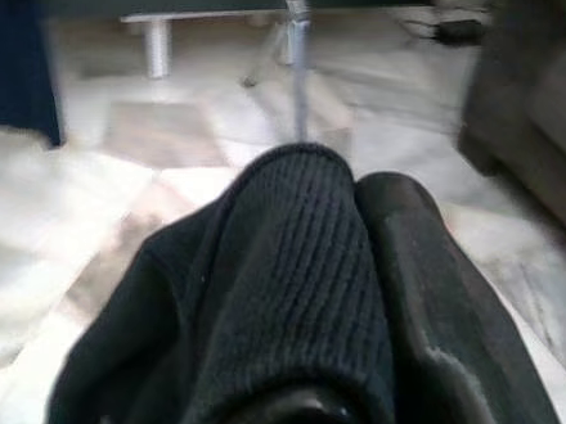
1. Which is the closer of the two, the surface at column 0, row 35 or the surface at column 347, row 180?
surface at column 347, row 180
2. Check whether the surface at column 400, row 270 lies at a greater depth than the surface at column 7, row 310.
No.
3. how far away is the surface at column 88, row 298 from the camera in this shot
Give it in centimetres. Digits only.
90.3
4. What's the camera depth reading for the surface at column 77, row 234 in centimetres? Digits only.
99.5
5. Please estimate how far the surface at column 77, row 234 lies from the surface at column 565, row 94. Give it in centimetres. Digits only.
95.8
